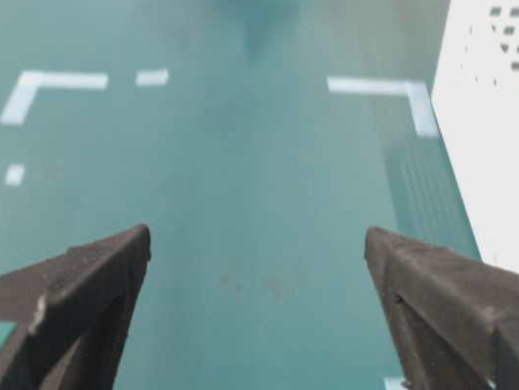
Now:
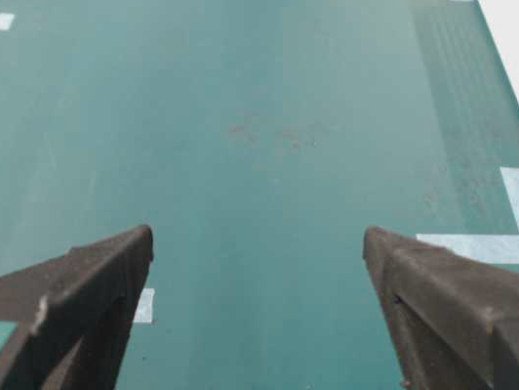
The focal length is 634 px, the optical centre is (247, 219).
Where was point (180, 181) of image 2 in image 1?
[177, 338]
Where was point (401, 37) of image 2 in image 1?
[373, 177]
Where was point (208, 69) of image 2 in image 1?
[199, 219]
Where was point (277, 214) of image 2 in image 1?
[263, 369]
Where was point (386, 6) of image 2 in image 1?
[360, 144]
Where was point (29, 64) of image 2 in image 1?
[39, 220]
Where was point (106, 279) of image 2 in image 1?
on the gripper
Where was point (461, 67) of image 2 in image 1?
[427, 207]
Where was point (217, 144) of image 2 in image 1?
[208, 298]
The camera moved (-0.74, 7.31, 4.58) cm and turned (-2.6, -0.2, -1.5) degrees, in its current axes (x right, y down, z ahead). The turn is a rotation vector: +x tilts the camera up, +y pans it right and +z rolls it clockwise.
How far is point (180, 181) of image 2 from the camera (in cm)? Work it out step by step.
In image 1: (177, 338)
Lens distortion: small
With the camera's turn undone = (177, 338) rotated by (2.6, 0.2, 1.5) degrees = (177, 307)
Parallax in y = 307 - 181 = 126 px
Pixels from centre = 307 - 219 = 88 px
Depth = (focal length · move down - pixels from centre · move ahead) / parallax = (634 · 7.31 - 88 · 4.58) / 126 = (4634.54 - 403.04) / 126 = 4231.5 / 126 = 33.6 cm
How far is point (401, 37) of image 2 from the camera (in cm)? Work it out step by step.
In image 1: (373, 177)
Lens distortion: small
With the camera's turn undone = (373, 177) rotated by (2.6, 0.2, 1.5) degrees = (377, 151)
Parallax in y = 151 - 37 = 114 px
Pixels from centre = 151 - 219 = -68 px
Depth = (focal length · move down - pixels from centre · move ahead) / parallax = (634 · 7.31 - (-68) · 4.58) / 114 = (4634.54 - (-311.44)) / 114 = 4945.98 / 114 = 43.4 cm
